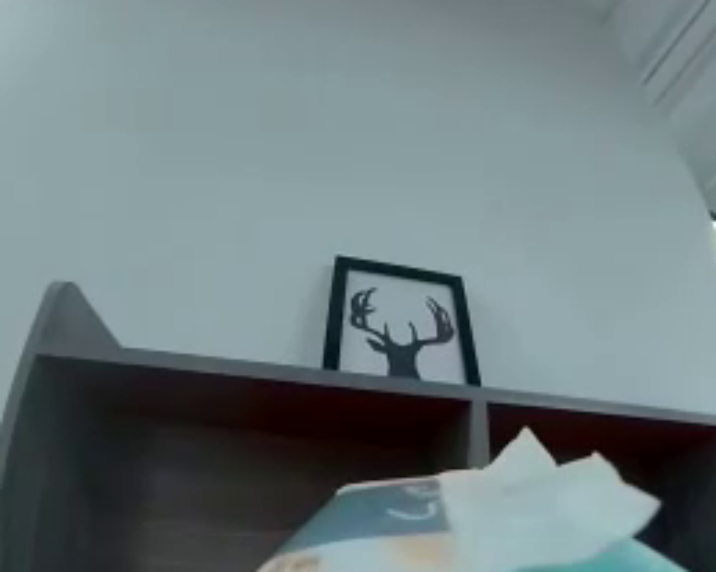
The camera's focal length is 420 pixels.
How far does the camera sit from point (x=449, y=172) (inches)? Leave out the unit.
24.5
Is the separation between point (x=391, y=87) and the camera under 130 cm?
Yes.
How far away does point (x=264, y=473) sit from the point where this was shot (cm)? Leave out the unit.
34.3
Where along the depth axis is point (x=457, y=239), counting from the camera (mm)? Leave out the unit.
543
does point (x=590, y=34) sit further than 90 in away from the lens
No.
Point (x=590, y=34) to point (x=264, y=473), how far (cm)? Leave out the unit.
157.5
